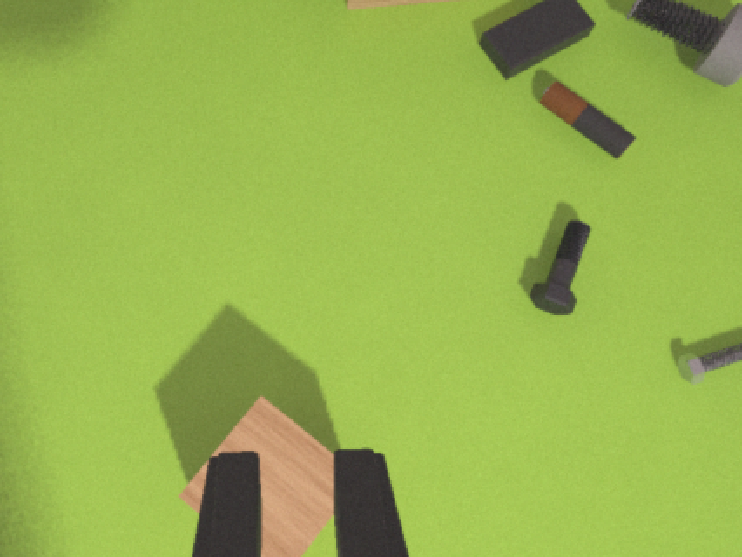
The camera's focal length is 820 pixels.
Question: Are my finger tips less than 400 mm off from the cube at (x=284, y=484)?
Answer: Yes.

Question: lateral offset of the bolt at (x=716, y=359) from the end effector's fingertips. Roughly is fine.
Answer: Right by 205 mm.

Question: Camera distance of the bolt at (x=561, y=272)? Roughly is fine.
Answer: Approximately 394 mm.

